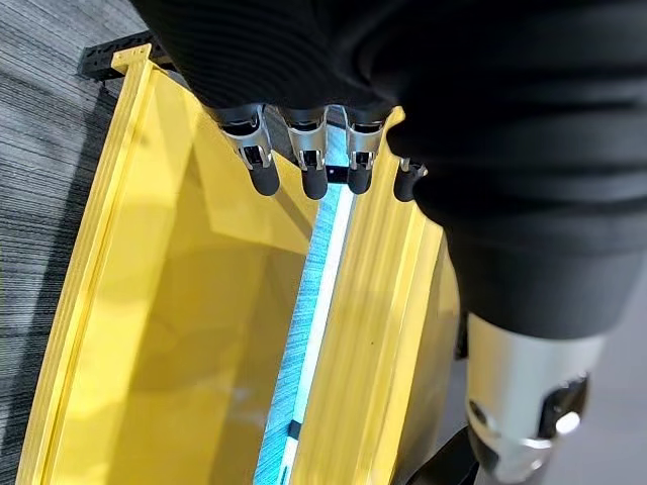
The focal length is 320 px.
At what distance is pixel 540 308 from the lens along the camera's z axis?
0.056 metres

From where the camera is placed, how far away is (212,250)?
1.430 feet

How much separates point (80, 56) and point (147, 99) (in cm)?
23.9

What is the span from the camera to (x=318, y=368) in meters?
0.162

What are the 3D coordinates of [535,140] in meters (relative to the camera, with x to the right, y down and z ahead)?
(0.029, -0.017, 0.044)

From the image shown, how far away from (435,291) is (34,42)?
0.608m

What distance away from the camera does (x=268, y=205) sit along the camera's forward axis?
52.8 cm

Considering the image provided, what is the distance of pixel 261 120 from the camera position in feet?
0.367

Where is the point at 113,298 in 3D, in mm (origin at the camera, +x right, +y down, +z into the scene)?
(-229, 40, 336)

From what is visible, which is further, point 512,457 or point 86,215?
point 86,215

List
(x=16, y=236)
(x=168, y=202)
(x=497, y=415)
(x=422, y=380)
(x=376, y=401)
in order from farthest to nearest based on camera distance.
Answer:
(x=16, y=236), (x=168, y=202), (x=422, y=380), (x=376, y=401), (x=497, y=415)

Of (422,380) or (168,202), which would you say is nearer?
(422,380)

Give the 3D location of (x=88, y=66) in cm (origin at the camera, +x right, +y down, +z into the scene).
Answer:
(-34.8, -28.0, 45.4)

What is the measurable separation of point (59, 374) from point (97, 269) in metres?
0.105

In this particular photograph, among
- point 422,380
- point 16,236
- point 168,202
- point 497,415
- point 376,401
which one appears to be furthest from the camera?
point 16,236

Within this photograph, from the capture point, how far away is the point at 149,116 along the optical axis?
356mm

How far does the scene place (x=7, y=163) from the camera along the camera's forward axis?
411 mm

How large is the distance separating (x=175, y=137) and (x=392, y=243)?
13.51 inches

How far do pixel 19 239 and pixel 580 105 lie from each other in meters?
0.595

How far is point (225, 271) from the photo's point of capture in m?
0.458

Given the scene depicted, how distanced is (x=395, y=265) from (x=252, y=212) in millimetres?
384

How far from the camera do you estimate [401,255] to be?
0.501 ft

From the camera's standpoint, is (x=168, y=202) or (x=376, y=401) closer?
(x=376, y=401)
